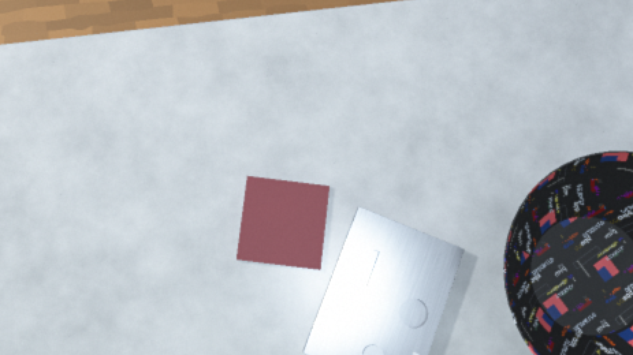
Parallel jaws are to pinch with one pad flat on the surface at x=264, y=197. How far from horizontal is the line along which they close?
approx. 90 deg
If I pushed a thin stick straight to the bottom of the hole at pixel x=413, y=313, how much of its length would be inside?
approx. 1.1 cm
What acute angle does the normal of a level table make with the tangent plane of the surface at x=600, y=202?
approx. 38 deg
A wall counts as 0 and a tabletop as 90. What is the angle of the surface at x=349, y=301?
approx. 90 deg
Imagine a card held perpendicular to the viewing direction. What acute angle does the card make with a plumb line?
approx. 82 deg
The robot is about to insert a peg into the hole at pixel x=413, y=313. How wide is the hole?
approx. 3.1 cm
